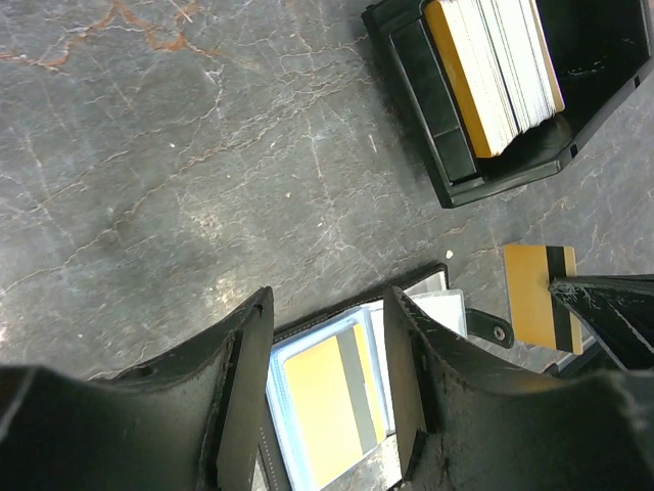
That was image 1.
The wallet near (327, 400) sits 231 mm from the camera.
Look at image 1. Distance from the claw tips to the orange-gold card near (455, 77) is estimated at 141 mm.
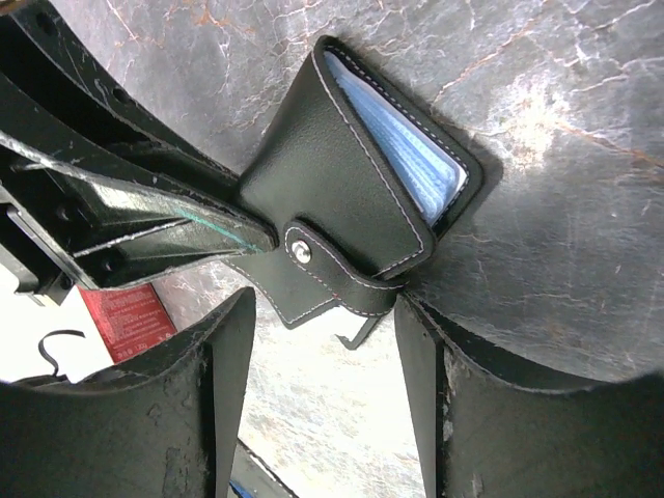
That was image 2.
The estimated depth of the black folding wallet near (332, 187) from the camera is 133 mm.
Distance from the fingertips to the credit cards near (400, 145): 61 mm.
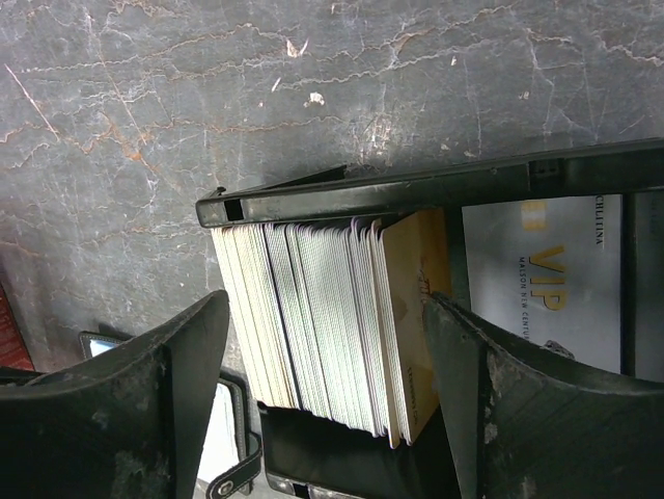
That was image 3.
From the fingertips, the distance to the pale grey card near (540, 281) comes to 88 mm.
